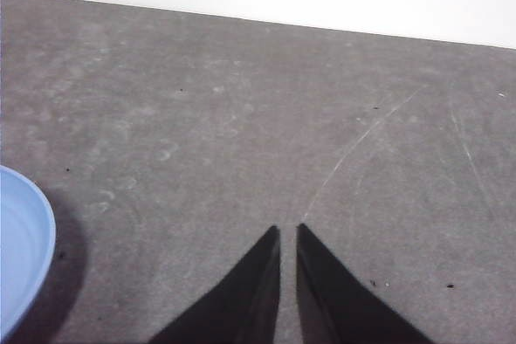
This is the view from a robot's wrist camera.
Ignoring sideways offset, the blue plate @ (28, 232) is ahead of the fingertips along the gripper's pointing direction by 104 millimetres.
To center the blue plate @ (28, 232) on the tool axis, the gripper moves 160 millimetres left and 68 millimetres down.
